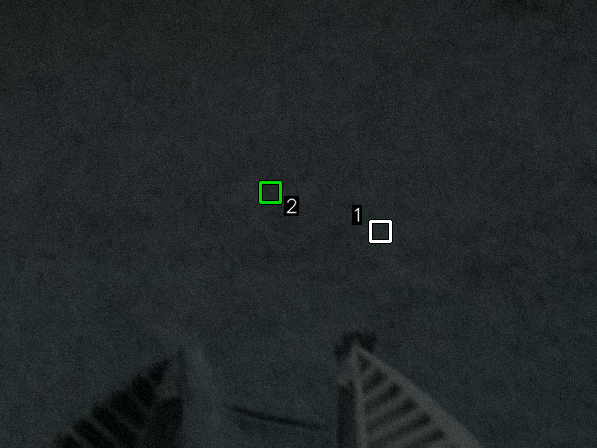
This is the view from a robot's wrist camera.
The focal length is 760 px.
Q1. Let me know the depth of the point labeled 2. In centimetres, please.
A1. 29.4 centimetres

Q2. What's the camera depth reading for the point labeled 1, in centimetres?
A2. 27.5 centimetres

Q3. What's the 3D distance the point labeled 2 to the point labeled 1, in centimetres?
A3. 4.6 centimetres

